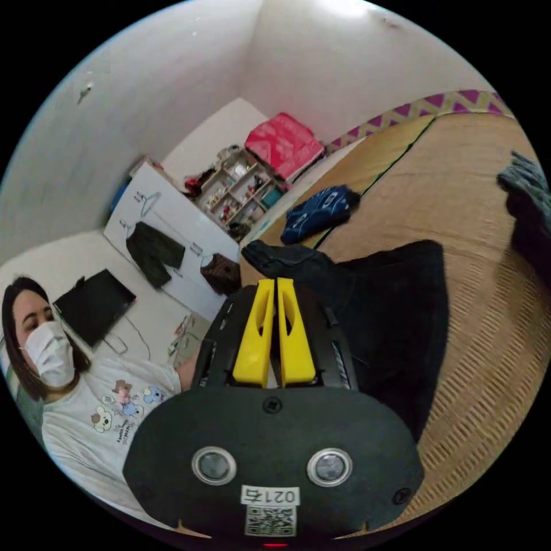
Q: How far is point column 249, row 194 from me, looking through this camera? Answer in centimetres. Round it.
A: Depth: 271 cm.
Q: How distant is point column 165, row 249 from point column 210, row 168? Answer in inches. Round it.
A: approx 66 in
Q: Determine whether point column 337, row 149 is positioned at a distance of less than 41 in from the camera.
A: nope
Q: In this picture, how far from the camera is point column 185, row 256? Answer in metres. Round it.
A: Depth: 2.49 m.
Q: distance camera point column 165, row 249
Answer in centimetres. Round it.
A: Somewhere near 229 cm.
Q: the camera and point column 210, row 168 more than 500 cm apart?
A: nope
